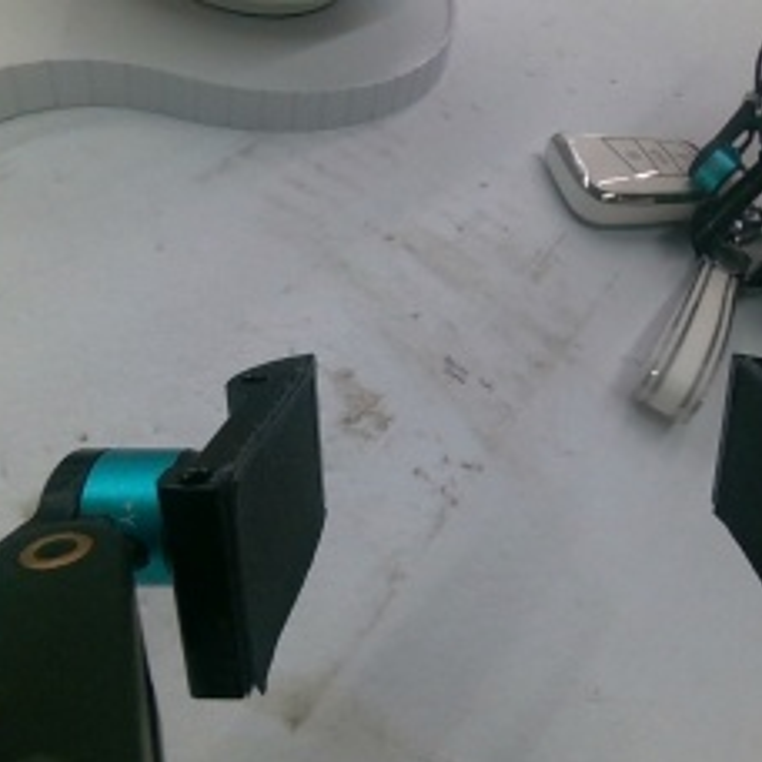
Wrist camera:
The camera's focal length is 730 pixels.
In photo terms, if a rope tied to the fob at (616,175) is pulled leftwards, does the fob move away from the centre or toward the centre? toward the centre
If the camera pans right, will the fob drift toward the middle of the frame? yes
